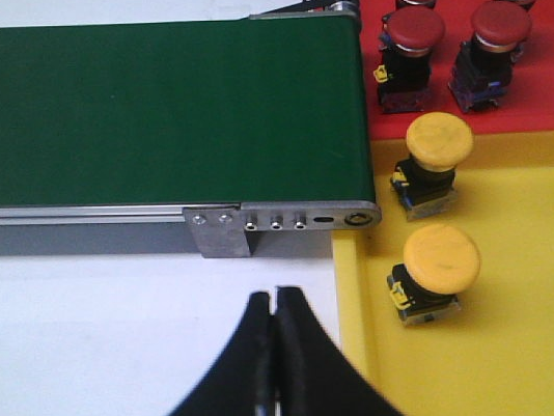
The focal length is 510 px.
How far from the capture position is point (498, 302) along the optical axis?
1.077ft

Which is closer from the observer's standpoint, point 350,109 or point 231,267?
point 350,109

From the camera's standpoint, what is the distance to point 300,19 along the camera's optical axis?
0.360 meters

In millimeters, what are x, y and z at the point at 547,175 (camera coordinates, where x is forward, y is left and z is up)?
(368, -192, 23)

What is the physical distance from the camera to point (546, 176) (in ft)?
1.206

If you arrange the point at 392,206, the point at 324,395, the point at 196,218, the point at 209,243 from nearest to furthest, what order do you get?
1. the point at 324,395
2. the point at 196,218
3. the point at 209,243
4. the point at 392,206

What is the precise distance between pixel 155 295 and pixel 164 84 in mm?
141

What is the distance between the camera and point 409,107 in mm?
395

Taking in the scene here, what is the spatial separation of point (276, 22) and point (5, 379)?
0.968 ft

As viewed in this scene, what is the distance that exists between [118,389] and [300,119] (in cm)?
20.0

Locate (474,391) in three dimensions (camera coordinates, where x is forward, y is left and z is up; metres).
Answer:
(0.305, -0.115, -0.107)

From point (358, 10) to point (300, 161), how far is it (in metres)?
0.138

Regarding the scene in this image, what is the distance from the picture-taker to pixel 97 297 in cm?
34.6

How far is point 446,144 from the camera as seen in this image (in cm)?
29.5

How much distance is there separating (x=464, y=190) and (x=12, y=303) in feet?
1.053

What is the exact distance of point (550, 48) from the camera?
16.70 inches

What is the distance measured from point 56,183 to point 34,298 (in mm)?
93

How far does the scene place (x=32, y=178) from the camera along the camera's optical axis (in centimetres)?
30.7

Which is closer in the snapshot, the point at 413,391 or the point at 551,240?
the point at 413,391

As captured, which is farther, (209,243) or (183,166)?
(209,243)

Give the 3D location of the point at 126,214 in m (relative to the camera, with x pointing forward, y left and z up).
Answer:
(0.299, 0.089, -0.004)

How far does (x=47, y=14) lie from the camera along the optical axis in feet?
1.580

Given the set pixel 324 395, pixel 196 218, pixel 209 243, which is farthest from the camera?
pixel 209 243
